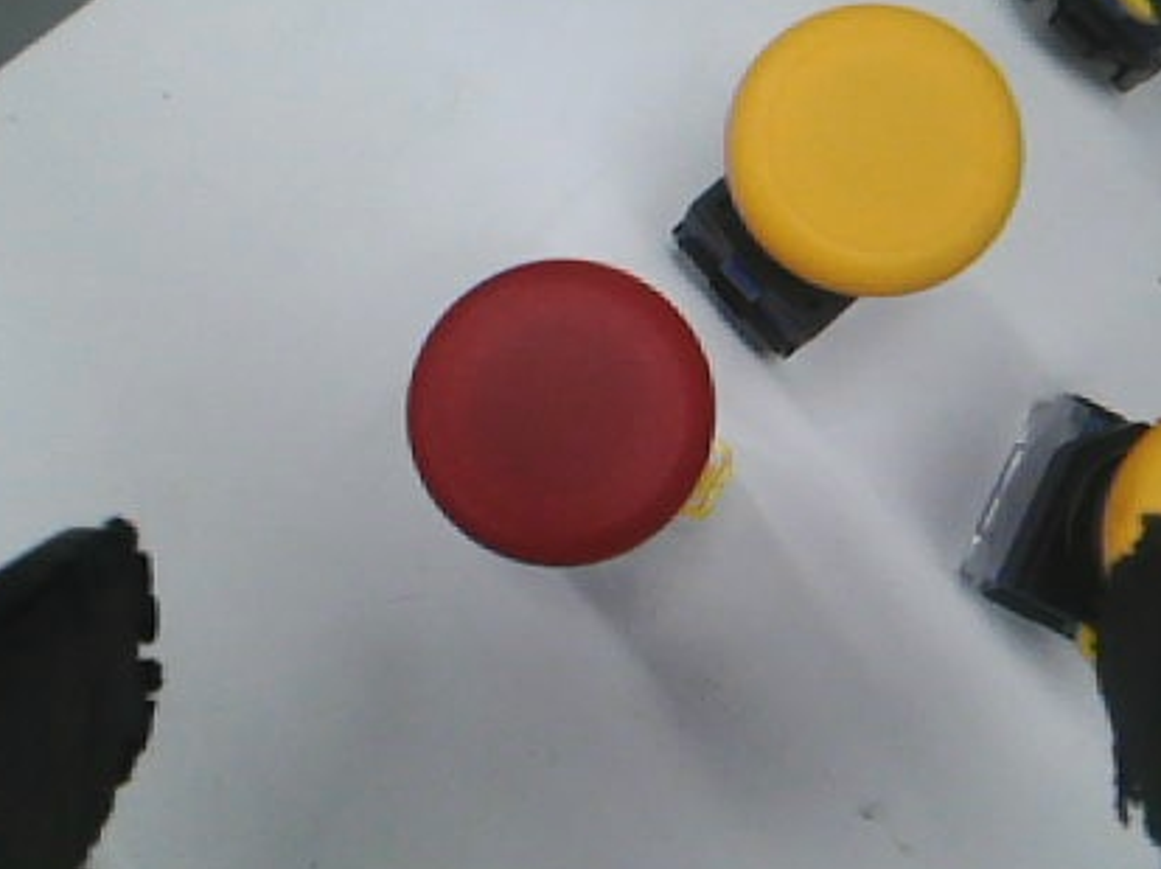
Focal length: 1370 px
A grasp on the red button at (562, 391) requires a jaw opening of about 1.5 inches.
